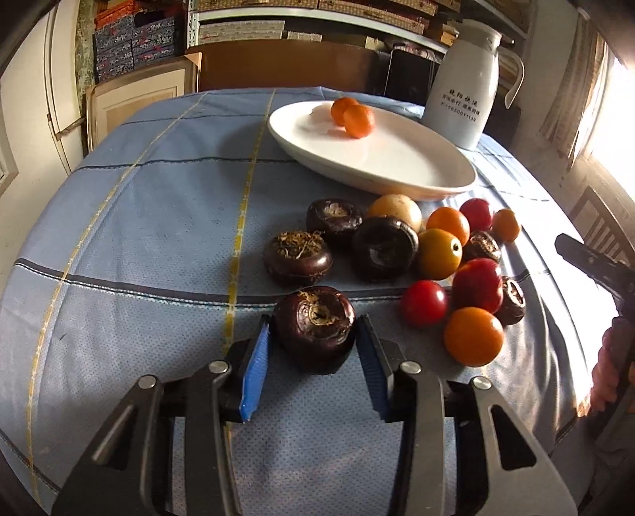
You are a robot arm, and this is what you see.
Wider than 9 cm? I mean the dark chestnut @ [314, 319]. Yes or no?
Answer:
no
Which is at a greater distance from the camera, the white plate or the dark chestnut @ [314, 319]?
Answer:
the white plate
